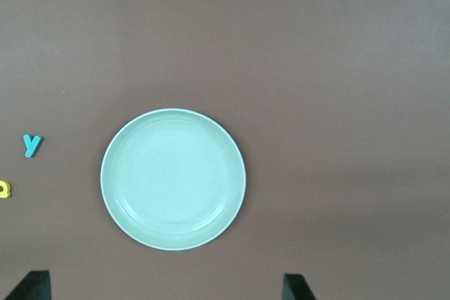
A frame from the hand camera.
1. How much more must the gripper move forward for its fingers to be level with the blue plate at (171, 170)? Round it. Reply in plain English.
For the fingertips to be even with the blue plate at (171, 170), the arm must advance 39 cm.
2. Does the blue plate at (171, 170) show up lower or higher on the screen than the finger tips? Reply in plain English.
In the shot, the blue plate at (171, 170) appears higher than the finger tips.
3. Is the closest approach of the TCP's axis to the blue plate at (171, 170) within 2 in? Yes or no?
yes
